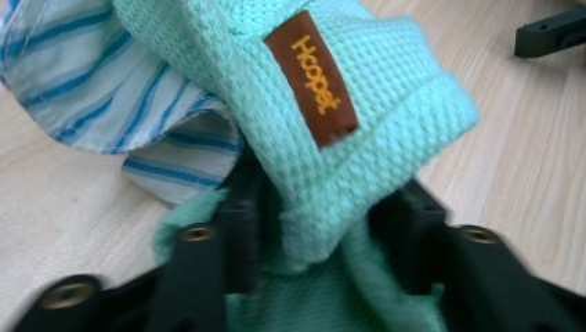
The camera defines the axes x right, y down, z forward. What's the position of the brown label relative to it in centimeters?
(0.1, -2.9, 7.2)
